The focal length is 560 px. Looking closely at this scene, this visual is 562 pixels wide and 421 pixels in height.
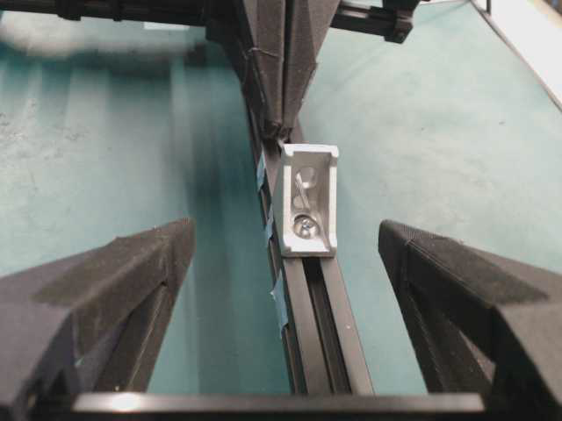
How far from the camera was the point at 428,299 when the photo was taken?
0.458 feet

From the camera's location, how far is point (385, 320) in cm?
22.1

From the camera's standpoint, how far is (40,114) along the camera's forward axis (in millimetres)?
279

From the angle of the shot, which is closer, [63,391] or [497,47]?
[63,391]

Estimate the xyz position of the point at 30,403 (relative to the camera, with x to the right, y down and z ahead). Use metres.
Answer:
(-0.036, 0.030, 0.083)

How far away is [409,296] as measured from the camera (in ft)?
0.47

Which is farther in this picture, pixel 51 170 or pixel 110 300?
pixel 51 170

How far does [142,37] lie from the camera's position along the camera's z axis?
34.5 centimetres

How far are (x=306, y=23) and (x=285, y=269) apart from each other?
0.303 ft

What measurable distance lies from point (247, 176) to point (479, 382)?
16.7 centimetres

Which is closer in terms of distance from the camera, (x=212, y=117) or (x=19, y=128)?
(x=19, y=128)

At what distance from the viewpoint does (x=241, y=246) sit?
237 mm

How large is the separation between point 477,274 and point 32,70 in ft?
0.90

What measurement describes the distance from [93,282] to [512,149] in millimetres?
278

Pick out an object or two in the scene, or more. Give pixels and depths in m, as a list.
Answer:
- metal fitting [307,200]: 0.202 m

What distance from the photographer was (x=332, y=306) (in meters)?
0.18

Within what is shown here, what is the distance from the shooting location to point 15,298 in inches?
3.66

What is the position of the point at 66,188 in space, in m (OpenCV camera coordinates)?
(-0.091, -0.008, 0.246)
